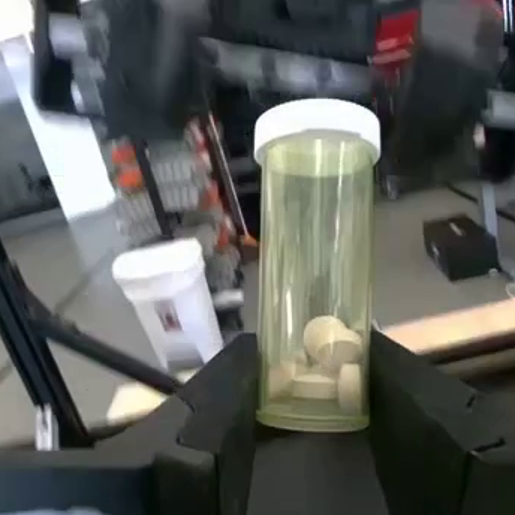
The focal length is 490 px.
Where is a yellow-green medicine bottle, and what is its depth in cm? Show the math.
Position in the image: (319, 280)
Endpoints: (317, 99), (317, 431)
Apparent size = 431 − 99 = 332 px
True size ≈ 6.8 cm
Distance = focal length × true size ÷ apparent size = 490 × 6.8 ÷ 332 = 10.0 cm
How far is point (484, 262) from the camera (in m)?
2.690
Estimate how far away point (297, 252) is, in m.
0.100
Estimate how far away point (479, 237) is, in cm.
268.4
